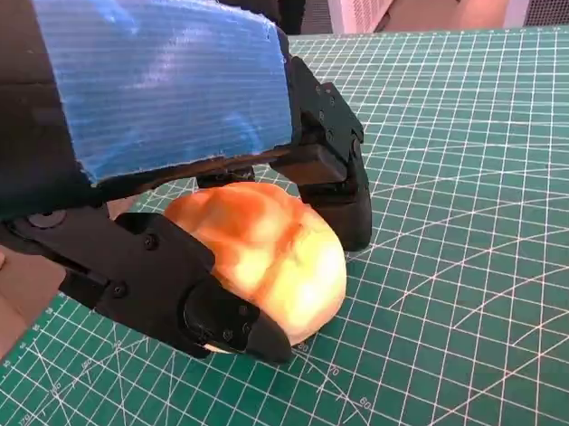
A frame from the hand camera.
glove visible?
no
Guess how far point [222, 332] is from the lens. Measure in cm. Leave out the unit.
9.0
Taking depth into account, what's the distance between point [309, 359] and point [392, 219] in cm? Leave out the unit.
7.7
How far away from the viewer does the round golden bread roll near [267, 253] sit in cm? Leave out the unit.
11.6
